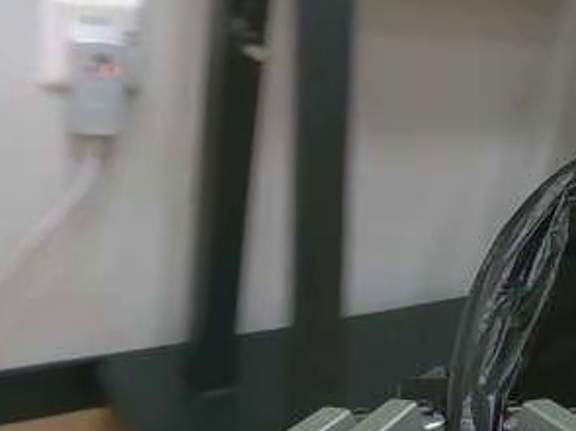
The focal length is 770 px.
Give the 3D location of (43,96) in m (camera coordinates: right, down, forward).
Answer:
(-0.214, -0.107, 0.733)

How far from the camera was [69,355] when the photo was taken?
0.845 metres

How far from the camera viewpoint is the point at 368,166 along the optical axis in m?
0.903

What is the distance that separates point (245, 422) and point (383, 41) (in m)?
0.429

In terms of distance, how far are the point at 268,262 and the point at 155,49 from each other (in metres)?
0.270

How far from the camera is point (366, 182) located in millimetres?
908

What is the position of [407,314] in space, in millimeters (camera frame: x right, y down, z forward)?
(148, 123, 944)

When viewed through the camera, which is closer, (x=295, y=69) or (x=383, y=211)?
(x=295, y=69)

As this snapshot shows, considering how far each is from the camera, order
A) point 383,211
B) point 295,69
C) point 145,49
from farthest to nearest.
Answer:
1. point 383,211
2. point 145,49
3. point 295,69

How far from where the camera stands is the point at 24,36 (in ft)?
2.323

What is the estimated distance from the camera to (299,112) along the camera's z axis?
1.731 feet

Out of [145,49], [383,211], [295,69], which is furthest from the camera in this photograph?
[383,211]

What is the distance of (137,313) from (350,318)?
0.795 ft

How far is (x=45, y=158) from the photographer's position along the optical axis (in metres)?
0.755

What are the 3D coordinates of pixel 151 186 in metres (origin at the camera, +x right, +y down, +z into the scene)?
(-0.134, -0.030, 0.807)

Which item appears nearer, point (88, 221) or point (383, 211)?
point (88, 221)

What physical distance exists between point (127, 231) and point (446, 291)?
0.437 m

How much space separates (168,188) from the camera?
815 mm

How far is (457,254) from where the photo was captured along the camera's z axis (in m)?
1.012

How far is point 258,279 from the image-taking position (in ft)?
2.927

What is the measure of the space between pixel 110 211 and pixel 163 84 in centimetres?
13.7

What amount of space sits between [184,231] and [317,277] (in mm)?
316
